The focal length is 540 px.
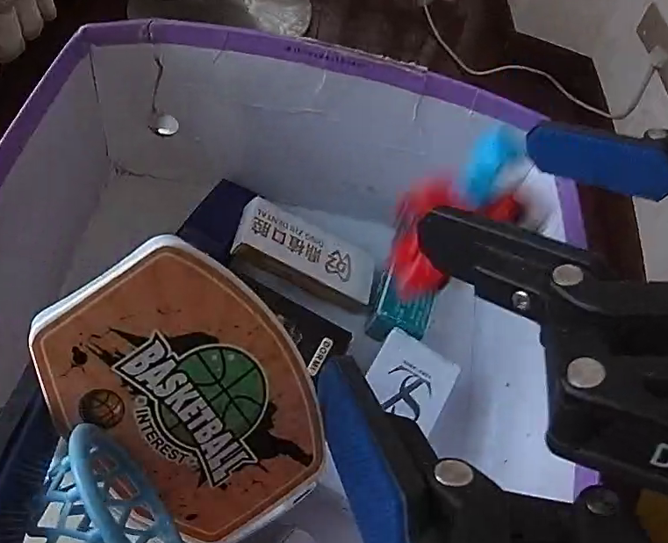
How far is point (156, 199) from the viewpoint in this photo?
31.3 centimetres

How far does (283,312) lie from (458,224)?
0.447 ft

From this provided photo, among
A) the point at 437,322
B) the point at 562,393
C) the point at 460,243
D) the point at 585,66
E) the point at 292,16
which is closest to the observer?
the point at 562,393

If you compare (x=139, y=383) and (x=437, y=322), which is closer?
(x=139, y=383)

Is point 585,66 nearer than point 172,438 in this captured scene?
No

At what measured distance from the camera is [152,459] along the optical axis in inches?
3.92

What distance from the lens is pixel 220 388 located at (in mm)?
104

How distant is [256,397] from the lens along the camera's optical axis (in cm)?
10.8

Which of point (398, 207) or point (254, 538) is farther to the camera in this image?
point (398, 207)

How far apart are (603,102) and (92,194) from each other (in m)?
1.366

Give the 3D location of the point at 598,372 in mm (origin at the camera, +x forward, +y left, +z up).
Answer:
(83, -46, -17)

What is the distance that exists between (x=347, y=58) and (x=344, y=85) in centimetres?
1.5

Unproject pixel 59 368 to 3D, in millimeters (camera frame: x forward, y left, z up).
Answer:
(90, 50, -19)

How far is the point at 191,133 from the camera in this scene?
0.952ft

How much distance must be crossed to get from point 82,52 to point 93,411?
193 millimetres

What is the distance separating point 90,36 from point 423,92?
0.165 metres

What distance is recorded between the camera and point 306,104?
269 millimetres

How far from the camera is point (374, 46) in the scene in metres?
1.248

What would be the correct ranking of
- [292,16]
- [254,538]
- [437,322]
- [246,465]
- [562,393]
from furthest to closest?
1. [292,16]
2. [437,322]
3. [254,538]
4. [246,465]
5. [562,393]

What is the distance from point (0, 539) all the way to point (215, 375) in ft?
0.169

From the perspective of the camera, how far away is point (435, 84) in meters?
0.252

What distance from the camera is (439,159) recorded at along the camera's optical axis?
288mm

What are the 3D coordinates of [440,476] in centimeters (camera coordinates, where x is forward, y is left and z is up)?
(8.5, -1.9, -3.4)
